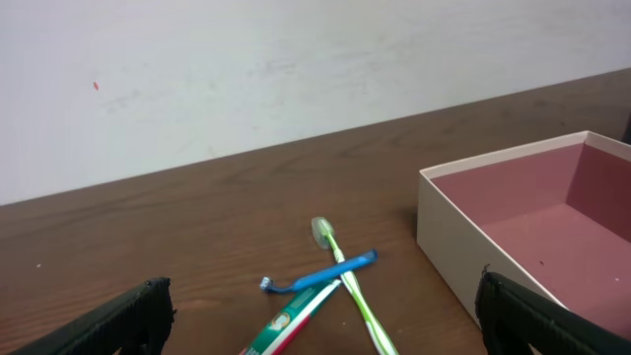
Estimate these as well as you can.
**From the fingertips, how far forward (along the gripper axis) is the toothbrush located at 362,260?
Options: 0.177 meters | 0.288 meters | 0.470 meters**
0.177 meters

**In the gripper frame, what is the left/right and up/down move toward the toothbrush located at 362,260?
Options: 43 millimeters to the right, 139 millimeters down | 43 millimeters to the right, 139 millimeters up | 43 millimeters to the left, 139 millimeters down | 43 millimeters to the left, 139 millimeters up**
43 millimeters to the right, 139 millimeters down

